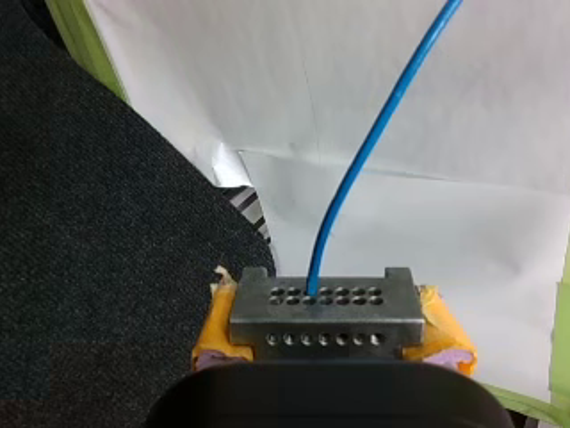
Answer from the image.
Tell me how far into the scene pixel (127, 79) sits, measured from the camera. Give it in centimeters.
Pixel (127, 79) sits about 47.0 centimeters away.
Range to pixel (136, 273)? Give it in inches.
Close to 16.8 inches.
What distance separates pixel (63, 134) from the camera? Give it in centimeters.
The depth is 45.0 centimeters.
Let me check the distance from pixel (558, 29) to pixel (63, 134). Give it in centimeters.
Estimated: 36.7 centimeters.
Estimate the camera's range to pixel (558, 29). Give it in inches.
Roughly 10.4 inches.
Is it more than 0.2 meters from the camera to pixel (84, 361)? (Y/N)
Y
